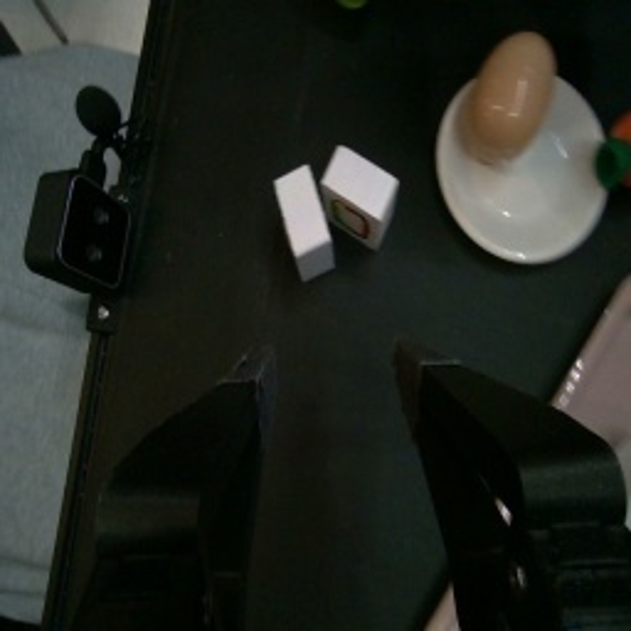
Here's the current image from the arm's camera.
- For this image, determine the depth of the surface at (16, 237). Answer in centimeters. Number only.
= 34
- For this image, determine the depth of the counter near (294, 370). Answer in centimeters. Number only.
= 28
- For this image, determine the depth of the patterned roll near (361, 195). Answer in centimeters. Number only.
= 27
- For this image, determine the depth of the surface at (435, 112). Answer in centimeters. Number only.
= 32
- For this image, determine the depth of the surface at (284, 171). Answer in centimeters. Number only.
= 32
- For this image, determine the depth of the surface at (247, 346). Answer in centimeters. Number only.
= 29
